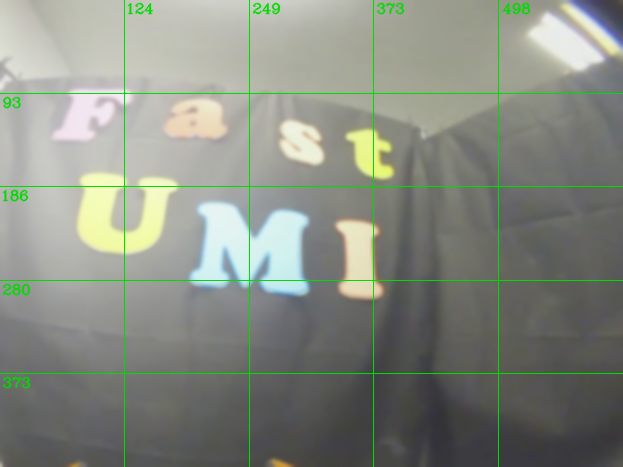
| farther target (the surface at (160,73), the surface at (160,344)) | the surface at (160,73) |
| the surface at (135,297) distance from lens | 958 mm |
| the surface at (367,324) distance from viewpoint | 1191 mm |
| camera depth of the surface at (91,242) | 981 mm |
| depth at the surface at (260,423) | 931 mm |
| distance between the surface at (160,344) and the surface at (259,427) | 409 mm |
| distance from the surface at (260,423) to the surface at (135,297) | 571 mm |
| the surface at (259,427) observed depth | 926 mm |
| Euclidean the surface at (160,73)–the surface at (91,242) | 1890 mm |
